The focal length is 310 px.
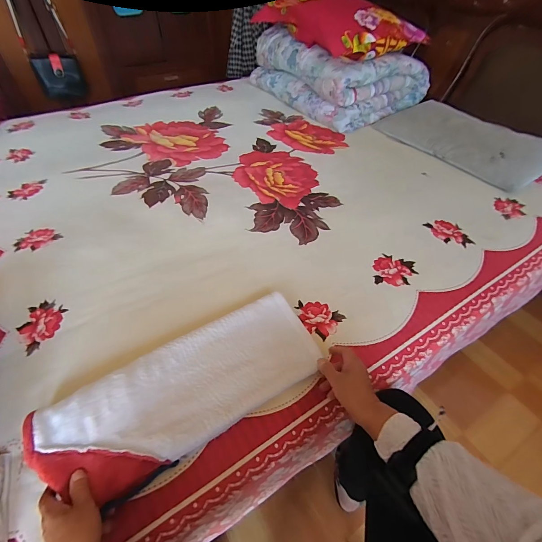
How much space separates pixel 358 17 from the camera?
1.098 meters

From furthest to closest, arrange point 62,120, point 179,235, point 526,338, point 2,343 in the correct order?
point 62,120, point 526,338, point 179,235, point 2,343

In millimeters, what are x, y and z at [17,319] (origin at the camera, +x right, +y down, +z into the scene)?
(-506, 97, 627)

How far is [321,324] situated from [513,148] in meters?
0.835

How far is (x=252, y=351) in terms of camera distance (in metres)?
0.571

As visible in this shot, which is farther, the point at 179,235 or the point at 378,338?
the point at 179,235

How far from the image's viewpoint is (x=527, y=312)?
45.28 inches

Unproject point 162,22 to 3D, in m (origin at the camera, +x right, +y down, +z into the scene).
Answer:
(-0.588, -1.347, 1.705)

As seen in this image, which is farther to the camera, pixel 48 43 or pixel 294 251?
pixel 48 43

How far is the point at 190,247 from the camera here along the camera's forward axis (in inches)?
31.06

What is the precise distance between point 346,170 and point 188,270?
63.7 cm

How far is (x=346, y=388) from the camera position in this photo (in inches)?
18.79

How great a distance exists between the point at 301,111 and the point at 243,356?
1154 mm

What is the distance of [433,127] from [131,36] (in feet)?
5.332

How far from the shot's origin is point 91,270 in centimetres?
71.7

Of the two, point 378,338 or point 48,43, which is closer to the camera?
point 378,338

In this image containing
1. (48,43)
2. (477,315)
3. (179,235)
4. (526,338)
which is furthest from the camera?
(48,43)

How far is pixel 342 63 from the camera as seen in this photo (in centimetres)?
114.1

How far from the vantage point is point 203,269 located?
0.751m

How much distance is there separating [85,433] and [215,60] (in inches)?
83.62

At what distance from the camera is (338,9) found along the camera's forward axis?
3.611 ft

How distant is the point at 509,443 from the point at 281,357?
2.731ft

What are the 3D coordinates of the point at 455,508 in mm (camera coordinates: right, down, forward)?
(190, 245, 324)
